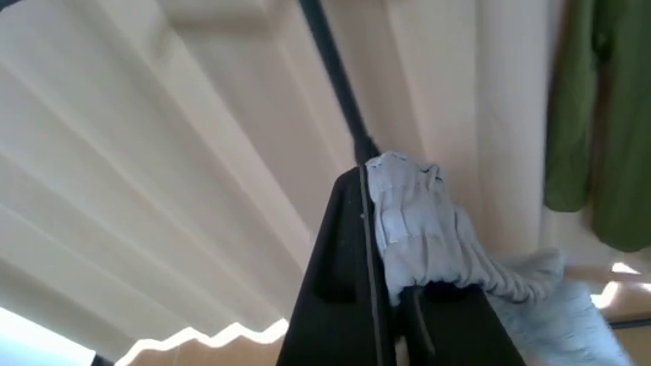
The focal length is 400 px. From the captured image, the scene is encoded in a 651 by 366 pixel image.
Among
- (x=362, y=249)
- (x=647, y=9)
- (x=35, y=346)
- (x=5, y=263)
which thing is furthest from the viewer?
(x=35, y=346)

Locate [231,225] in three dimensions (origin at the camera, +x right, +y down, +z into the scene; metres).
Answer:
(-0.211, 0.097, 0.924)

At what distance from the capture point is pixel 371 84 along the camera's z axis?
0.659 metres

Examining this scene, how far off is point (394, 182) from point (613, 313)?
120.7cm

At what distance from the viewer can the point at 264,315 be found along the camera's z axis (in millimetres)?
1262

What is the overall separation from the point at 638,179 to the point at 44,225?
3.629 feet

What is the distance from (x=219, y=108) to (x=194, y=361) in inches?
44.15

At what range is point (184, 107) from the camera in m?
0.687

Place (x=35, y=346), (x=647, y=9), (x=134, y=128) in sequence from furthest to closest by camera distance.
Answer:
(x=35, y=346) → (x=134, y=128) → (x=647, y=9)

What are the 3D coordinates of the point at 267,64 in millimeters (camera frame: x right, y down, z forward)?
(-88, -182, 632)

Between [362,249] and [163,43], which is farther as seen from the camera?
[163,43]

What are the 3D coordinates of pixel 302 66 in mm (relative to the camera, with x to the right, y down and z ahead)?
(-34, -184, 650)

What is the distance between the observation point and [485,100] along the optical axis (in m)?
0.617

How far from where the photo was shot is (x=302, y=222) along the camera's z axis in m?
0.901

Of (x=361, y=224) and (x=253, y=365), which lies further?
(x=253, y=365)

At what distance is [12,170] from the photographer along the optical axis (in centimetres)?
73.8

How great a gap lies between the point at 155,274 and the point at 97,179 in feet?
1.156

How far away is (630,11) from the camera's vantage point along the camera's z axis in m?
0.455

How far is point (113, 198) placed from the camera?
0.839 m

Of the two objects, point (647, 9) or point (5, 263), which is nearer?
point (647, 9)

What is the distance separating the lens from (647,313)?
0.961m

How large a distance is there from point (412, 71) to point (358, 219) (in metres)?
0.627

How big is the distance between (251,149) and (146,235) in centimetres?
38.9
